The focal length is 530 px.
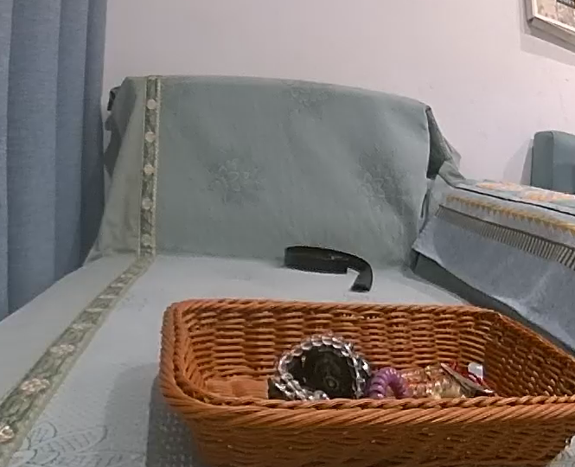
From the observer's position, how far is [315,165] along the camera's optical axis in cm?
126.5

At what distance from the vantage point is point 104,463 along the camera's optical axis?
269 millimetres

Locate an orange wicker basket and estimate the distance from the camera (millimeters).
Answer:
[366,444], 262 millimeters

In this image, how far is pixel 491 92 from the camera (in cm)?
148.5

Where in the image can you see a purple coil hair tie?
(387,384)

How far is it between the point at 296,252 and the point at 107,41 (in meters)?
0.781

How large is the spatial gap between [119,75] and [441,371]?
124.8cm

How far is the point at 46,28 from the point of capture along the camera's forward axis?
32.18 inches

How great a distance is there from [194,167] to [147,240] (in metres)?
0.204

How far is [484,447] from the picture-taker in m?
0.279

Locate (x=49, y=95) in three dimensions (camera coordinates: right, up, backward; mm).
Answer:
(-399, 260, -852)

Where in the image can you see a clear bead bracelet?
(318,371)

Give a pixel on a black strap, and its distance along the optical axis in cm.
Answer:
(327,260), 112.0 cm

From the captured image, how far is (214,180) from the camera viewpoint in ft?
4.033

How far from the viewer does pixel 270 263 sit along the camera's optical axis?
113.1 cm

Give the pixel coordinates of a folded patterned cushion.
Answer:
(547, 246)

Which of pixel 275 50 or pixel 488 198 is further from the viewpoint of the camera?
pixel 275 50

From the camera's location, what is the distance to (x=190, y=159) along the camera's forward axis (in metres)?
1.230

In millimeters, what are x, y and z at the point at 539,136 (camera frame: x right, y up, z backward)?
(772, 330, -1490)

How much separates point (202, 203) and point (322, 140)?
32.7cm

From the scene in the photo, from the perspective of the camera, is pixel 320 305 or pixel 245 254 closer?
pixel 320 305

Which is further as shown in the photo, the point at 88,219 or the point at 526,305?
the point at 88,219
